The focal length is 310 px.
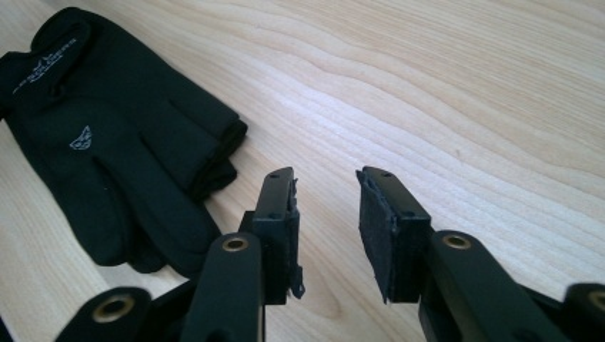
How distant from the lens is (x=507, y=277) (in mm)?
58

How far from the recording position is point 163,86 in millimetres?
193

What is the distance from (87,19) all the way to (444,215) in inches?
10.27

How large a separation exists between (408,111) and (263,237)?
13.8 cm

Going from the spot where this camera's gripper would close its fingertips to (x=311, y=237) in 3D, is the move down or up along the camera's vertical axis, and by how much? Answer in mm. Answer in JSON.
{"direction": "down", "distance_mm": 25}

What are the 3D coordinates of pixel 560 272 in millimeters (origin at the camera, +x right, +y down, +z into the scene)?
(115, 45, 136)

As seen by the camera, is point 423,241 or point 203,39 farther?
point 203,39

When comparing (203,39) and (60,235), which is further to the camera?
(203,39)

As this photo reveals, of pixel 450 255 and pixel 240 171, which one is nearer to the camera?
pixel 450 255

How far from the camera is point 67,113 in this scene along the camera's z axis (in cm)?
17.9

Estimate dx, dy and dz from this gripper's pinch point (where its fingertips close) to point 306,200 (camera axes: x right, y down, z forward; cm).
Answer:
(-0.6, 0.7, 5.5)

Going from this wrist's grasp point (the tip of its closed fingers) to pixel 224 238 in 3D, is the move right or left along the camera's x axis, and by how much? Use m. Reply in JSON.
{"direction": "left", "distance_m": 0.027}

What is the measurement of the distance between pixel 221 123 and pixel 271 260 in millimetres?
110

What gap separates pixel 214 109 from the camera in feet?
0.570

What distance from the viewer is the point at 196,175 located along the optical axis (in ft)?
0.518

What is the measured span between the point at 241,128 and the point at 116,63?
0.103 m

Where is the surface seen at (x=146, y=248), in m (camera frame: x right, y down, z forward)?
(-0.077, 0.038, 0.152)

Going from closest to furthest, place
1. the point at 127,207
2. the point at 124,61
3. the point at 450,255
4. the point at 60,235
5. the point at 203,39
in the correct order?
the point at 450,255
the point at 127,207
the point at 60,235
the point at 124,61
the point at 203,39

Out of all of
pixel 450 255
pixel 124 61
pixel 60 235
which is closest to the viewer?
pixel 450 255

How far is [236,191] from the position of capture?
175 mm

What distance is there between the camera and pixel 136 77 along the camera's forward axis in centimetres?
19.8

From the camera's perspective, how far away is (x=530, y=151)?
0.526ft

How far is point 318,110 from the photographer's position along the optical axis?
0.624 feet

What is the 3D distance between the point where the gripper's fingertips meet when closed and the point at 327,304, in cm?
6.2

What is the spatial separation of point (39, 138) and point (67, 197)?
0.049 meters

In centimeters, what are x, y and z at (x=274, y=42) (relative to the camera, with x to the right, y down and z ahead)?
(-1.9, -9.3, 22.0)

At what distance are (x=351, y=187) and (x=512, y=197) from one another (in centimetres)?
7.9
